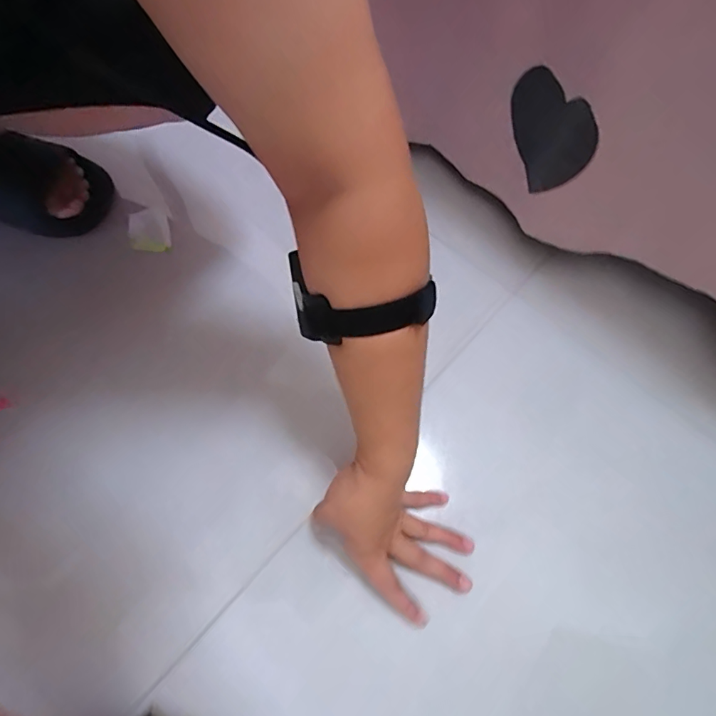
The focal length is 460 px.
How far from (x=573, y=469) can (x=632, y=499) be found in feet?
0.230

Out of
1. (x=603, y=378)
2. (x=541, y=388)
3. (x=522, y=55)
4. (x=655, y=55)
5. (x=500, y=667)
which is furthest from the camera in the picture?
(x=500, y=667)

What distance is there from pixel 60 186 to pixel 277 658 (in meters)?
0.684

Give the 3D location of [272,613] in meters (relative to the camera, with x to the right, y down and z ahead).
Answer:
(-0.125, 0.376, 0.683)

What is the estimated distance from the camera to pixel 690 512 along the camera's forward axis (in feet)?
1.711

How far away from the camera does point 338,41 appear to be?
206 millimetres

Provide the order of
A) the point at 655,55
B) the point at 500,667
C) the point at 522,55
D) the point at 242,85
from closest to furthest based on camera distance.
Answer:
the point at 242,85
the point at 655,55
the point at 522,55
the point at 500,667

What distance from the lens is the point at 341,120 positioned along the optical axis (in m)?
0.223

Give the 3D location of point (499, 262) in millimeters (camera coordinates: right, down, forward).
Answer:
(165, -111, 543)

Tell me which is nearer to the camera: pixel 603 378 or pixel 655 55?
pixel 655 55

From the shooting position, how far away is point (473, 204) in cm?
55.1

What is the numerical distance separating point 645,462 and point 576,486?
91mm

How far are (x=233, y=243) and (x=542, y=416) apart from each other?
0.509m

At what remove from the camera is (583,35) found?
417mm

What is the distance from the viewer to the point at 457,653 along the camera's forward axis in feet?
2.149

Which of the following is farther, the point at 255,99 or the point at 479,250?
the point at 479,250

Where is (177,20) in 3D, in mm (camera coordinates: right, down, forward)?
(-80, -150, 206)

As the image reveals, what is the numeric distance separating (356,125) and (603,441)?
1.605ft

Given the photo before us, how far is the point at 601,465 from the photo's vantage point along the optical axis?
0.562 m

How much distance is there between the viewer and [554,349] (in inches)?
21.35

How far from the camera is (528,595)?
64.5 centimetres

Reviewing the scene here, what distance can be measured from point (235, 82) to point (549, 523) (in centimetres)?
62.0

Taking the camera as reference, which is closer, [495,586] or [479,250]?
[479,250]
